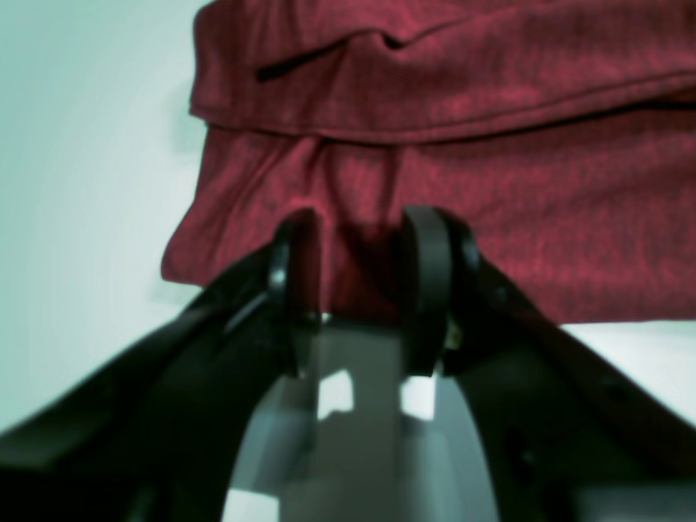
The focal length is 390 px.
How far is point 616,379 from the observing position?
56mm

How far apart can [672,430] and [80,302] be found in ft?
0.523

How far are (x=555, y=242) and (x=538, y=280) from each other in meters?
0.014

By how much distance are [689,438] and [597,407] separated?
0.035 ft

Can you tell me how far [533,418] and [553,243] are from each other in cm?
6.9

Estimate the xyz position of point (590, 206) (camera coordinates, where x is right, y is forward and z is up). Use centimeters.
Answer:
(7.4, 11.6, 1.7)

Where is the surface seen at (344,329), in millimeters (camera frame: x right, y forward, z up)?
(-1, 119, -21)

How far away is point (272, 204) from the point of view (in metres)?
0.128

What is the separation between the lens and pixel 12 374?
0.138 metres

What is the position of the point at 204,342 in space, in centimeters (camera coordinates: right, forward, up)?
(-2.5, 7.1, -1.5)

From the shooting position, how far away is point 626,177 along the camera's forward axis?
0.112m

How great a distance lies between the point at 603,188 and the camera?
0.375 feet

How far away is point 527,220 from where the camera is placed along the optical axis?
12.0 cm

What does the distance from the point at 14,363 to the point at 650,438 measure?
0.581 ft

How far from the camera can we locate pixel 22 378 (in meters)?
0.138

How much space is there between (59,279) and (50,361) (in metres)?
0.028

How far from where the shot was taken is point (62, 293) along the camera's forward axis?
0.455 ft

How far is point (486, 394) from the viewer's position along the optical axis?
78 millimetres
